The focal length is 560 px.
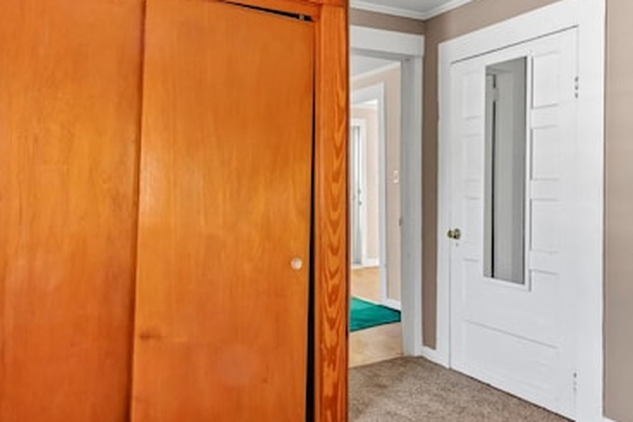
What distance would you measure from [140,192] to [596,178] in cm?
208

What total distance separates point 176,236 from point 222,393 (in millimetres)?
715

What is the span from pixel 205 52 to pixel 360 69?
3459 mm

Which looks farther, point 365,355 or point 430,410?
point 365,355

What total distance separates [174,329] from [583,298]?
1943mm

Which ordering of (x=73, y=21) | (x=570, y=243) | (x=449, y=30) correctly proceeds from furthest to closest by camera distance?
(x=449, y=30) > (x=570, y=243) > (x=73, y=21)

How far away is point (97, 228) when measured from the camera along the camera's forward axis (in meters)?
2.22

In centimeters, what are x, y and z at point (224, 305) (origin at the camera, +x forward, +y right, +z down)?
(243, -40, 41)

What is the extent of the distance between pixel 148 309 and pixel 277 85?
1.11 meters

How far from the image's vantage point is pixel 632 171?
2534mm

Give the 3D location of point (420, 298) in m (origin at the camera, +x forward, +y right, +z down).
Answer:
(3.92, 0.73, 0.61)

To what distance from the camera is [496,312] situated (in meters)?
3.32

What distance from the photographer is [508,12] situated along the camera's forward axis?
3.15 meters

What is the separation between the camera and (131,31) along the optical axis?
2.25m

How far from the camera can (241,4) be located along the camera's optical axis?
2.44 meters

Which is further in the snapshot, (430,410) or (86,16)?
(430,410)

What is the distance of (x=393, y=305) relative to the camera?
221 inches

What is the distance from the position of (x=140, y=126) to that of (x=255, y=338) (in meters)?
1.04

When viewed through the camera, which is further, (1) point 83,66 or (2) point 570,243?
(2) point 570,243

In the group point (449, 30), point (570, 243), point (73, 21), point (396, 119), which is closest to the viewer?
point (73, 21)

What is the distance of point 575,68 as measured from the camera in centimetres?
277

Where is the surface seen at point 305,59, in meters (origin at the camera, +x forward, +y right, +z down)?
(2.60, -0.05, -0.70)

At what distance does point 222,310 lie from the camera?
243cm
